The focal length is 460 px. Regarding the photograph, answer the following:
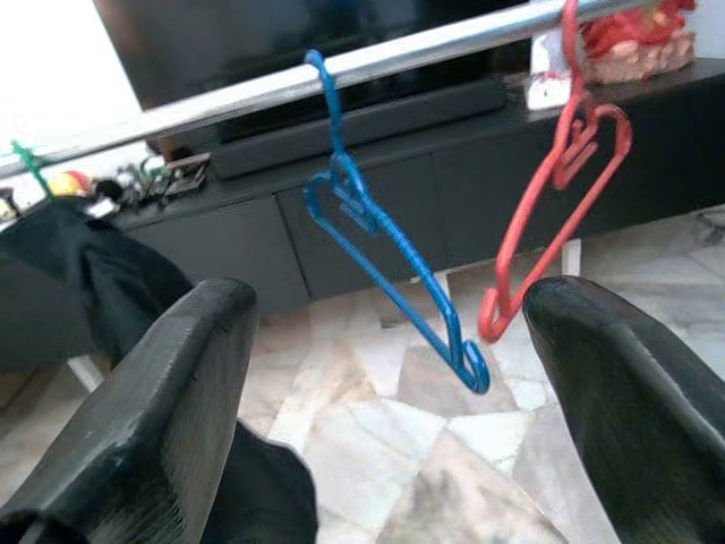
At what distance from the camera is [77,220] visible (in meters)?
0.38

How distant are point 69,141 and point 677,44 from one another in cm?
133.5

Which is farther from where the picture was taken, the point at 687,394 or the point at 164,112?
the point at 164,112

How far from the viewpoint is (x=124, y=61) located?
44.57 inches

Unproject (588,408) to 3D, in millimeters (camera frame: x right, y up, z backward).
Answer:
(38, -23, -79)

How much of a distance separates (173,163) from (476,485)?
3.658 feet

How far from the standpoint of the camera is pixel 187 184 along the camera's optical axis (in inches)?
46.98

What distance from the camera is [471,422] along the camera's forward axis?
1.04 metres

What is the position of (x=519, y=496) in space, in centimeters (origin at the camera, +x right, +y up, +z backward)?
(29.3, -43.0, -87.7)

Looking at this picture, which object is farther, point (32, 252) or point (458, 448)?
point (458, 448)

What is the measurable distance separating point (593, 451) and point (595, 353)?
0.02 m

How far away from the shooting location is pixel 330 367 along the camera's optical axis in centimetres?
129.9

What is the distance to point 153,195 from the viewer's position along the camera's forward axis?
1196 mm

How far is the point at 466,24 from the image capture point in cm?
31.1

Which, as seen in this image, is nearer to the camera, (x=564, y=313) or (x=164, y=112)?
(x=564, y=313)

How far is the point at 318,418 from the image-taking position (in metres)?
1.15

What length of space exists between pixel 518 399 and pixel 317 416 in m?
0.49

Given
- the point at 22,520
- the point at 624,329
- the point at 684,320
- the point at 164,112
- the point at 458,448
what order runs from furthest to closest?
the point at 684,320 → the point at 458,448 → the point at 164,112 → the point at 624,329 → the point at 22,520

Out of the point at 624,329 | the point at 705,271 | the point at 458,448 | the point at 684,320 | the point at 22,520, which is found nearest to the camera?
the point at 22,520

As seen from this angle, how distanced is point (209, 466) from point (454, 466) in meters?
0.98

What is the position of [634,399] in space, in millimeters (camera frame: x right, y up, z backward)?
(39, -19, -67)

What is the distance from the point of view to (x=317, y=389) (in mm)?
1236

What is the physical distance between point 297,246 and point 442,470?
23.67 inches
